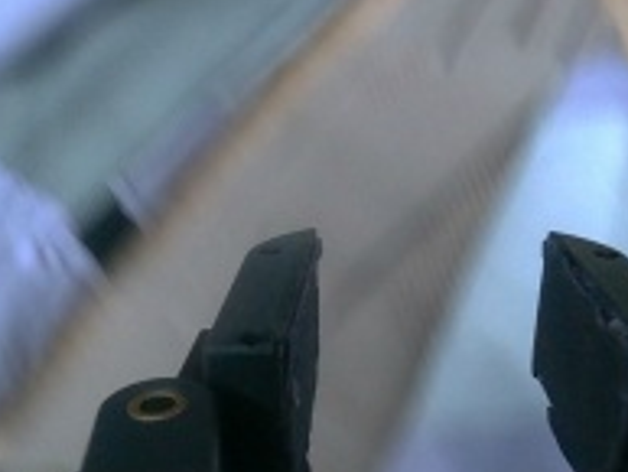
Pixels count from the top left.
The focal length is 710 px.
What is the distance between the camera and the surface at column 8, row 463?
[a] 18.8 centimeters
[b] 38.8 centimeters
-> [a] 18.8 centimeters
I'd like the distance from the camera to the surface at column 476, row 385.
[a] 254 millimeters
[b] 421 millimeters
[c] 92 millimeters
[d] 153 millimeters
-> [d] 153 millimeters
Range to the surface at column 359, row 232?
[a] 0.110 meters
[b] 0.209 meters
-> [b] 0.209 meters
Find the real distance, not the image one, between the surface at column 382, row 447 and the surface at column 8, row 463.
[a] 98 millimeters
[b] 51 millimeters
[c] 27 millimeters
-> [a] 98 millimeters
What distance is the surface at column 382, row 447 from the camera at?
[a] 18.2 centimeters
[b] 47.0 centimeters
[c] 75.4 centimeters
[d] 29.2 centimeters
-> [a] 18.2 centimeters
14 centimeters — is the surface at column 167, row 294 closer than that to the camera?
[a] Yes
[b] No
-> [b] No
